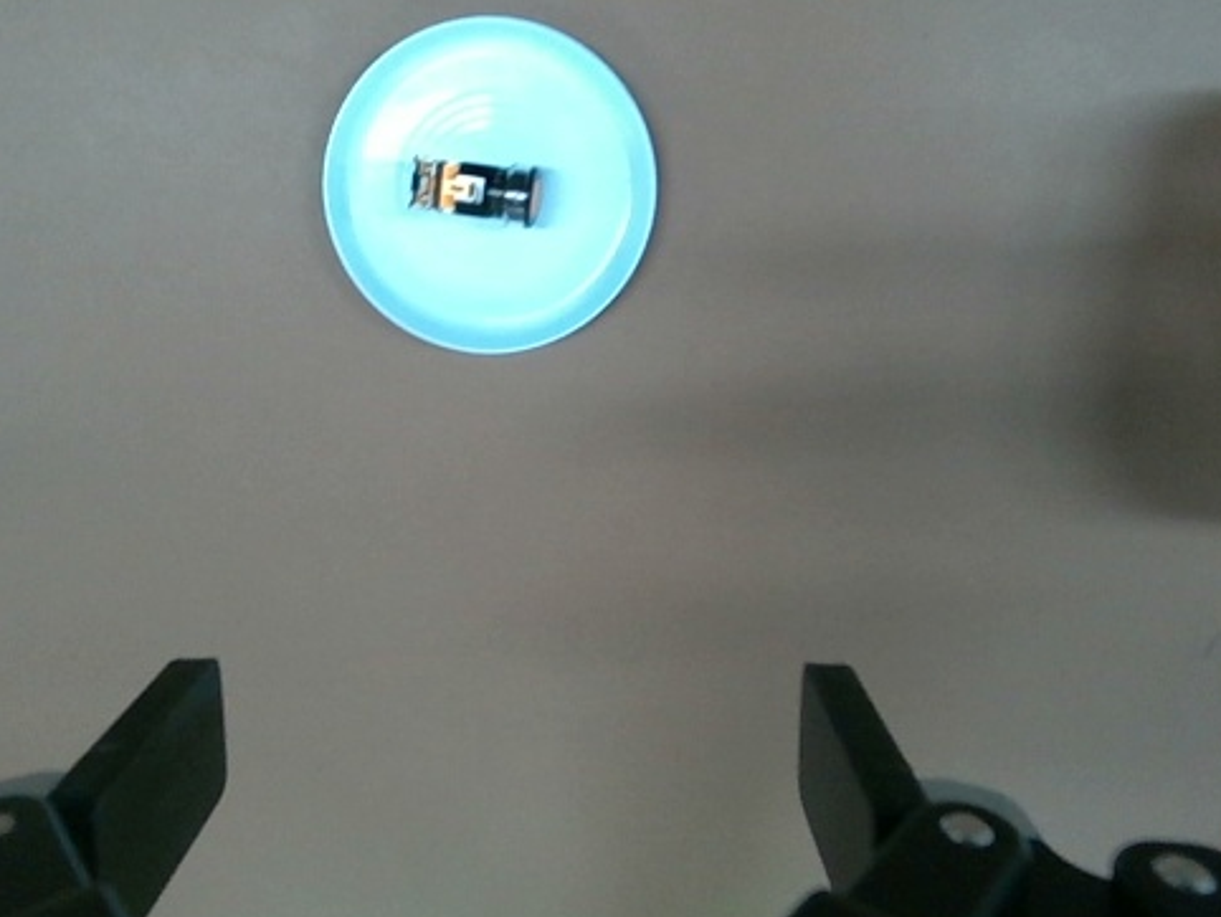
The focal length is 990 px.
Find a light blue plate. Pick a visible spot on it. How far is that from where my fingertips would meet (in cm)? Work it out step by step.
Where the fingertips would meet: pixel (511, 718), depth ~ 16.4 cm
Light blue plate: pixel (482, 89), depth ~ 55.0 cm
Ahead = object depth - fingertip depth = 55.0 - 16.4 = 38.6 cm
Right of the fingertips ~ -4.0 cm
Down from the fingertips ~ -20.6 cm
Straight-line distance = sqrt(ahead**2 + right**2 + down**2) = sqrt(38.6**2 + (-4.0)**2 + (-20.6)**2) = 43.9 cm
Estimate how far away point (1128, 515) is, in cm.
59.8
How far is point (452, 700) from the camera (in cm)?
62.5
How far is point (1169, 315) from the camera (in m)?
0.576
